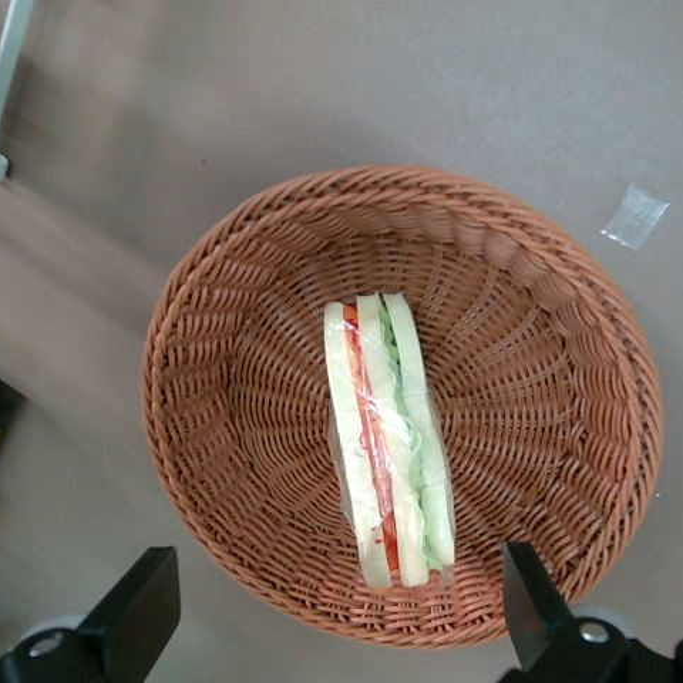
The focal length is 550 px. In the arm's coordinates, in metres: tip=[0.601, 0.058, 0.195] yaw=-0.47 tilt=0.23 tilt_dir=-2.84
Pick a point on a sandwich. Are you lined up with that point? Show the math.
Sandwich: at (392, 456)
Going straight down, the gripper lands at: (397, 365)
Offset right in the image ~ 0.001 m
Offset up in the image ~ -0.035 m
Image right, in the arm's axes = (cos(yaw), sin(yaw)) = (cos(-0.47), sin(-0.47)) = (0.892, -0.453)
Image up, in the arm's axes = (-sin(yaw), cos(yaw)) = (0.453, 0.892)
Move = offset right * image right + offset up * image up = 0.001 * (0.892, -0.453) + (-0.035) * (0.453, 0.892) = (-0.015, -0.032) m
Target = tip + move = (0.601, 0.058) + (-0.015, -0.032) = (0.586, 0.026) m
Length of the move = sqrt((-0.015)**2 + (-0.032)**2) = 0.035 m
Lined up (within 0.02 m)? 0.035 >= 0.02, so no
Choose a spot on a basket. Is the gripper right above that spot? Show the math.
Basket: at (542, 377)
Going straight down, the gripper lands at: (397, 365)
Offset right in the image ~ 0.082 m
Offset up in the image ~ -0.022 m
Image right, in the arm's axes = (cos(yaw), sin(yaw)) = (cos(-0.47), sin(-0.47)) = (0.892, -0.453)
Image up, in the arm's axes = (-sin(yaw), cos(yaw)) = (0.453, 0.892)
Move = offset right * image right + offset up * image up = 0.082 * (0.892, -0.453) + (-0.022) * (0.453, 0.892) = (0.063, -0.057) m
Target = tip + move = (0.601, 0.058) + (0.063, -0.057) = (0.664, 0.001) m
Length of the move = sqrt(0.063**2 + (-0.057)**2) = 0.085 m
Lined up (within 0.02 m)? 0.085 >= 0.02, so no
